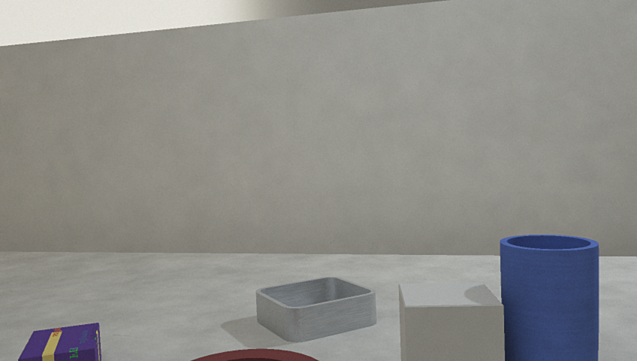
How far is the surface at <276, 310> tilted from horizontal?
90 deg.
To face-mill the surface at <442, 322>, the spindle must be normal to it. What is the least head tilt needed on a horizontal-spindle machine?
0 deg.
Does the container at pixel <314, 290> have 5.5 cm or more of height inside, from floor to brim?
Nope.
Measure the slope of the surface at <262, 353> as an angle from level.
0 deg.
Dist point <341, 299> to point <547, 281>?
19.4 cm.
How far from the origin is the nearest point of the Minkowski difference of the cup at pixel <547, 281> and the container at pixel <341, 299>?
13.7 cm.
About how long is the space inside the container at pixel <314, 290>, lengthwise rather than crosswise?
8.6 cm.
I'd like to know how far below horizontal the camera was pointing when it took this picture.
3 deg.
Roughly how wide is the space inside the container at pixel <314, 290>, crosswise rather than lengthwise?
7.8 cm.
